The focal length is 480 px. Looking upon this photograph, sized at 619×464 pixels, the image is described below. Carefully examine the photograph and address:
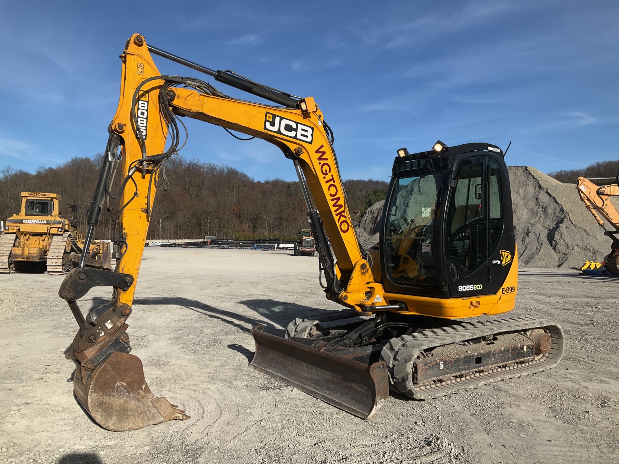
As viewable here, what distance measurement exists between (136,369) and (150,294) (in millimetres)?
8988

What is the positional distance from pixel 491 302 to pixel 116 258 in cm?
450

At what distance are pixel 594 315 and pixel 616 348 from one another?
119 inches

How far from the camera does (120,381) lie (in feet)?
13.9

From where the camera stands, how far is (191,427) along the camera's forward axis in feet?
14.3

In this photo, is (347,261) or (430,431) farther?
(347,261)

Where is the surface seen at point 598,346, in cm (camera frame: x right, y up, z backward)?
(444, -177, -737)

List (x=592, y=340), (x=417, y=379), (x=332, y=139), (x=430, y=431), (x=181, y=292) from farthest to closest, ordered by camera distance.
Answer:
1. (x=181, y=292)
2. (x=592, y=340)
3. (x=332, y=139)
4. (x=417, y=379)
5. (x=430, y=431)

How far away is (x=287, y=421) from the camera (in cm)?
454

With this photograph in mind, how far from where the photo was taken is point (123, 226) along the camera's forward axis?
15.4 ft

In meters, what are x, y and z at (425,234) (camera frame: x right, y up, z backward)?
(1.43, -0.03, -5.94)

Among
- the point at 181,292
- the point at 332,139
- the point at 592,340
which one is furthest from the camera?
the point at 181,292

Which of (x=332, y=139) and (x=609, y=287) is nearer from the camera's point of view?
(x=332, y=139)

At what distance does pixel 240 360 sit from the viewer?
21.8 feet

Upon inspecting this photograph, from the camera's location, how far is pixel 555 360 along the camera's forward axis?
639 centimetres

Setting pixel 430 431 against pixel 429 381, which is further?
pixel 429 381

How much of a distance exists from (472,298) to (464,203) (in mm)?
1173

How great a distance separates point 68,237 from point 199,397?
52.5ft

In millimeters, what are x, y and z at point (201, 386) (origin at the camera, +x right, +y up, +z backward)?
(-1246, -1781, -5523)

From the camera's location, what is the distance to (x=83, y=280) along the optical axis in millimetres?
4082

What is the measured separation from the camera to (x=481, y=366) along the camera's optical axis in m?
5.73

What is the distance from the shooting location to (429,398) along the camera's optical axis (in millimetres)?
5086

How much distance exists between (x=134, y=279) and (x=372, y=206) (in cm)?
4552
